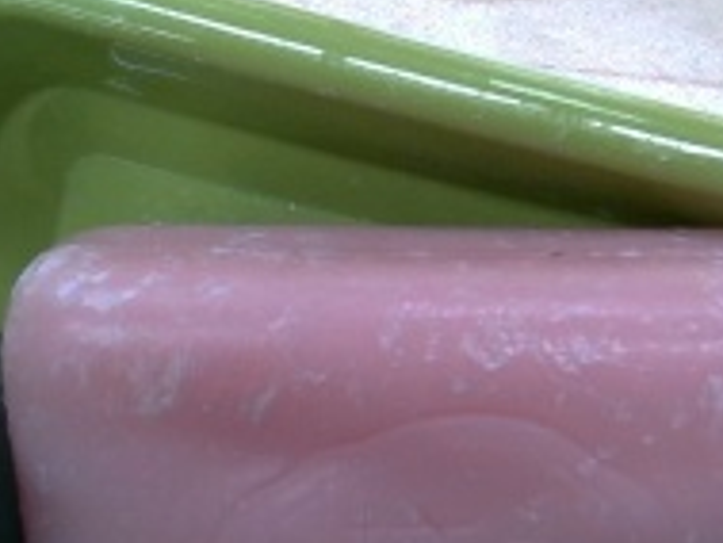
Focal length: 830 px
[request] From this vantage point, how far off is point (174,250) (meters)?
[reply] 0.067 metres
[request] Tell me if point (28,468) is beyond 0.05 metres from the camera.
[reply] yes
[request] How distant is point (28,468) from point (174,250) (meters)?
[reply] 0.022 metres
